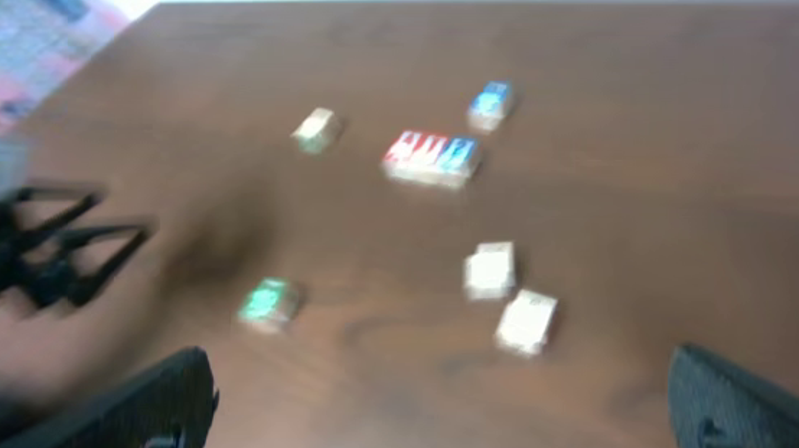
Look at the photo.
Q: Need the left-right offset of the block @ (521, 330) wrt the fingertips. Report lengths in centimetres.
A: right: 6.7 cm
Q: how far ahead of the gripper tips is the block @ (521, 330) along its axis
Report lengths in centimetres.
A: 22.1 cm
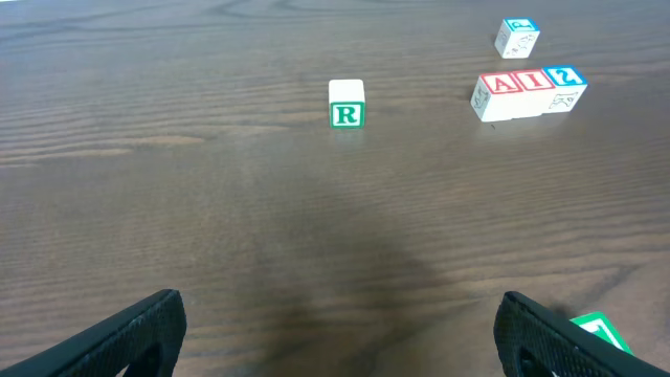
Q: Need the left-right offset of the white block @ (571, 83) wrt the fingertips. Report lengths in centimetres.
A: right: 20.3 cm
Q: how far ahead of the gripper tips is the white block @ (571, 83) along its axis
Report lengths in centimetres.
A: 23.3 cm
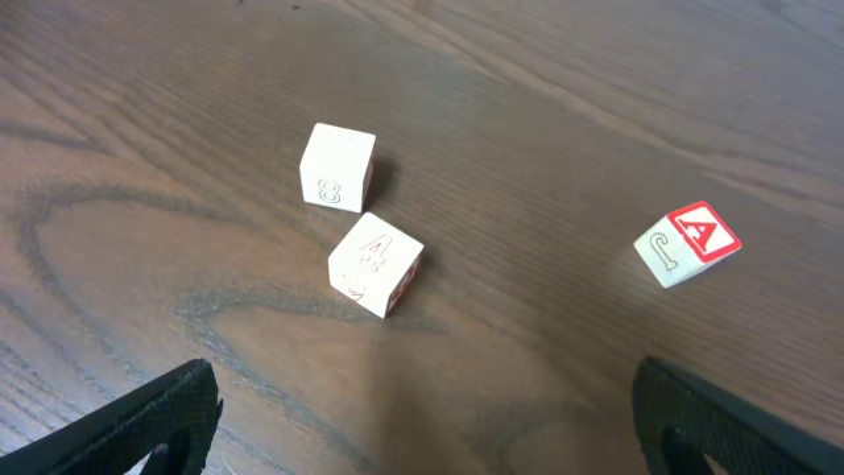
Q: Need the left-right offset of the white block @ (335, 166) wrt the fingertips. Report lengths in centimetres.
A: left: 3.8 cm
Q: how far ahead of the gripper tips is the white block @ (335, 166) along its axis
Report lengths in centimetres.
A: 11.9 cm
